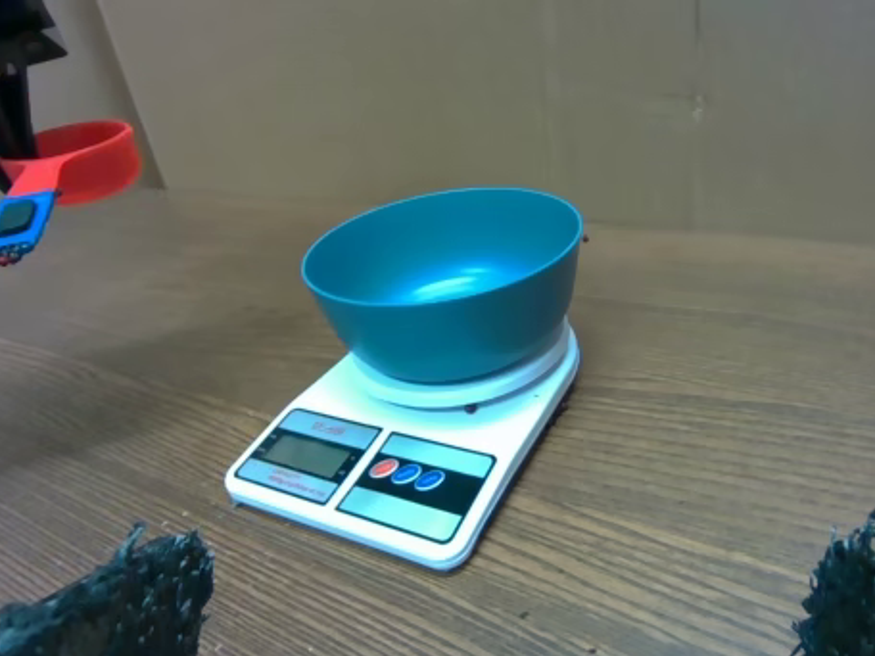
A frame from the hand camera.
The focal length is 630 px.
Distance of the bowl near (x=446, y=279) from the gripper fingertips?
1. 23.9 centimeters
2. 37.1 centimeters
2.
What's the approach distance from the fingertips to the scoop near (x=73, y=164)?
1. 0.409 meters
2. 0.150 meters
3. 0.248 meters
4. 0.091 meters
3.
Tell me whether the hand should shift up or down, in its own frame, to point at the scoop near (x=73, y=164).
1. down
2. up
2.
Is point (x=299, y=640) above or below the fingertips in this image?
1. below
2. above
1.
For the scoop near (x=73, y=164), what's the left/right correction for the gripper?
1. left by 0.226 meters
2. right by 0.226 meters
1.
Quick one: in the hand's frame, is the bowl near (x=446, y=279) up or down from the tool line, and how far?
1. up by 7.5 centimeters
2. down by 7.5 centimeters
2.
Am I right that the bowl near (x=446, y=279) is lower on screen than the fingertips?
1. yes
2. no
2.
